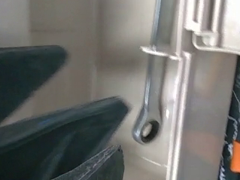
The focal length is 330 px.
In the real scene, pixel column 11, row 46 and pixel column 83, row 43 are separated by 13.4 centimeters, point to point.
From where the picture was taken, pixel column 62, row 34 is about 36.3 centimeters away.
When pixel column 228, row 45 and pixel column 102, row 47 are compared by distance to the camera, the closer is pixel column 228, row 45.
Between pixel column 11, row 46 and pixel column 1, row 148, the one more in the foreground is pixel column 1, row 148.
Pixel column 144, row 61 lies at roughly 36.1 centimeters from the camera.
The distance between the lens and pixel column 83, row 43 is 39.2 centimeters.
